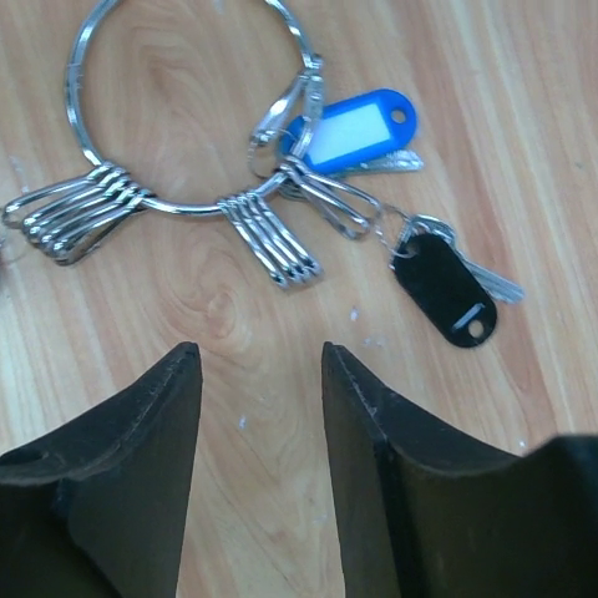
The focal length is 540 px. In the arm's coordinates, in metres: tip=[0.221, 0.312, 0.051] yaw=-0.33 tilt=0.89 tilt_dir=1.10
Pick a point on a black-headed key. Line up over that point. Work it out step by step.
Black-headed key: at (446, 290)
Going straight down, the gripper lands at: (230, 348)
Offset right in the picture ~ 0.077 m
Offset up in the picture ~ 0.019 m
Picture right, in the arm's axes = (cos(yaw), sin(yaw)) = (cos(-0.33), sin(-0.33)) = (0.946, -0.324)
Picture up, in the arm's axes = (-sin(yaw), cos(yaw)) = (0.324, 0.946)
Move = offset right * picture right + offset up * picture up = 0.077 * (0.946, -0.324) + 0.019 * (0.324, 0.946) = (0.079, -0.007) m
Goal = tip + move = (0.221, 0.312) + (0.079, -0.007) = (0.300, 0.305) m
Distance to move = sqrt(0.079**2 + (-0.007)**2) = 0.079 m
Lined up already (within 0.02 m)? 0.079 >= 0.02, so no
